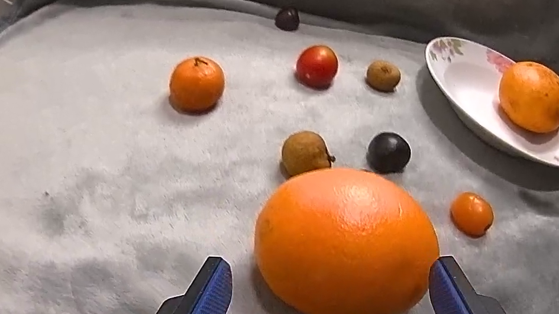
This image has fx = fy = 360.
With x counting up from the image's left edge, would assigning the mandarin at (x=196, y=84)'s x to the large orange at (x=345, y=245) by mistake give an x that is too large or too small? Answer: too small
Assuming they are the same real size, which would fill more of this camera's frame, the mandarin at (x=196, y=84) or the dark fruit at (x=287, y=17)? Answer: the mandarin
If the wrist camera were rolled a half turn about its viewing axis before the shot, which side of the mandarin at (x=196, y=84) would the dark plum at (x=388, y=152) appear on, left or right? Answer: left
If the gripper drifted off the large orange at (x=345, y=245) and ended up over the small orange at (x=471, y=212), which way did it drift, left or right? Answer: right
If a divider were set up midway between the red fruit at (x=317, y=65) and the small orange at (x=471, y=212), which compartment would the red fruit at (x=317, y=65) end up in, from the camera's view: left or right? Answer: left
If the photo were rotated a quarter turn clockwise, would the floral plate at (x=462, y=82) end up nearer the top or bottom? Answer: bottom
